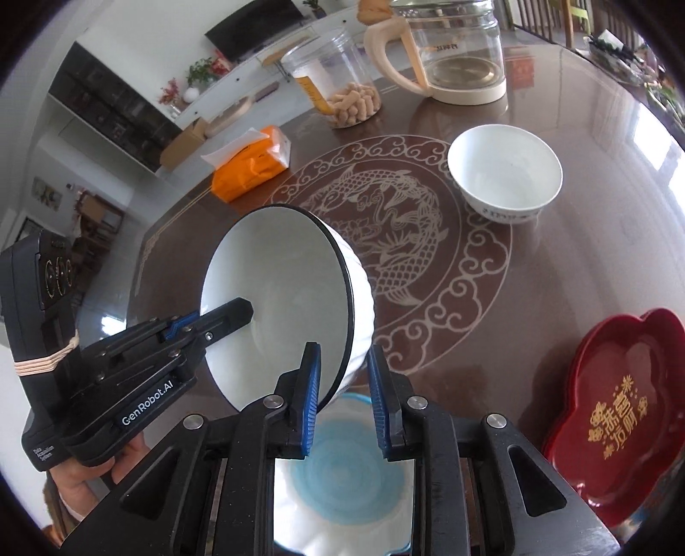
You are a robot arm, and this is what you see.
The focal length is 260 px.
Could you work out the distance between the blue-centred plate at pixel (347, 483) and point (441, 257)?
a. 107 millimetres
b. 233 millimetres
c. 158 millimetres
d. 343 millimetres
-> b
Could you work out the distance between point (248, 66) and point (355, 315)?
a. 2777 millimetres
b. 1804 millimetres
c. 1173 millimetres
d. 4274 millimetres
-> a
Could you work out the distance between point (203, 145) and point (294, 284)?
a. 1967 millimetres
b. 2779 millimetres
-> b
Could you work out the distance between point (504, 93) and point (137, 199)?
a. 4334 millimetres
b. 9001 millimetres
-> a
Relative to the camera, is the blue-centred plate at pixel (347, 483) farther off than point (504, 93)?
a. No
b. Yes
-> a
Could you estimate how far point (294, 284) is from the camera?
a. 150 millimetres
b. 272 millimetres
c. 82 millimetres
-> a
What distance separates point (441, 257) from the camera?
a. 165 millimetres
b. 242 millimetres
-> b
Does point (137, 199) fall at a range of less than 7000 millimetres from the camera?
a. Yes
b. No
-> a
